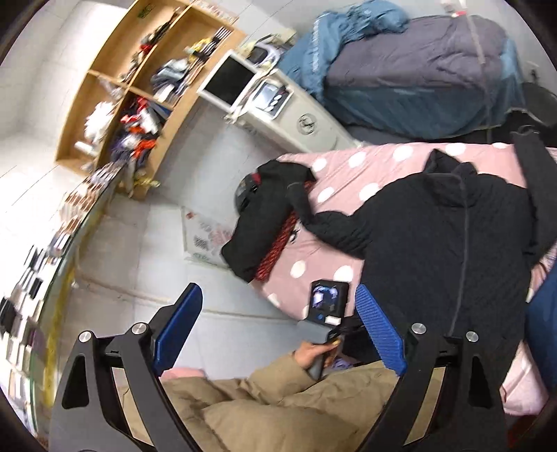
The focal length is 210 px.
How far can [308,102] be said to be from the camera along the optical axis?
1.157 metres

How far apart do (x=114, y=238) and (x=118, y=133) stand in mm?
771

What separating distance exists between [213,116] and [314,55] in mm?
886

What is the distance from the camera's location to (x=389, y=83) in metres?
0.761

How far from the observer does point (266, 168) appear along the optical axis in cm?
98.7

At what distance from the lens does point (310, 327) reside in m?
0.377

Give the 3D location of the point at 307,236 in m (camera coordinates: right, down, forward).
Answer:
(0.111, 0.028, 0.822)

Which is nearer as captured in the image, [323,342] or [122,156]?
[323,342]

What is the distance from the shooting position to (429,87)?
1.871 feet

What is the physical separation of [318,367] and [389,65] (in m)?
1.266

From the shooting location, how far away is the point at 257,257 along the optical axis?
89.5cm

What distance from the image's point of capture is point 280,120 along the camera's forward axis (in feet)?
3.790

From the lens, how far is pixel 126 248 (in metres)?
0.989

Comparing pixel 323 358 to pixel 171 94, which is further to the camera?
pixel 171 94

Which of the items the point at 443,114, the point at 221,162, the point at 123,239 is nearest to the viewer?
the point at 443,114

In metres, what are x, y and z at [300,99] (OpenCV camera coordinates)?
(0.138, -0.799, 1.127)

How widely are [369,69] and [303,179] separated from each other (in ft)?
2.559

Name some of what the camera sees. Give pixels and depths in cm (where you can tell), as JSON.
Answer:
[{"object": "wooden shelf", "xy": [132, 87]}, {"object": "bed", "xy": [334, 194], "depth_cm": 80.2}, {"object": "white cabinet", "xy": [278, 104], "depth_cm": 110.0}, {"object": "tan coat sleeve", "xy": [261, 403]}, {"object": "folded black garment", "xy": [264, 216]}]
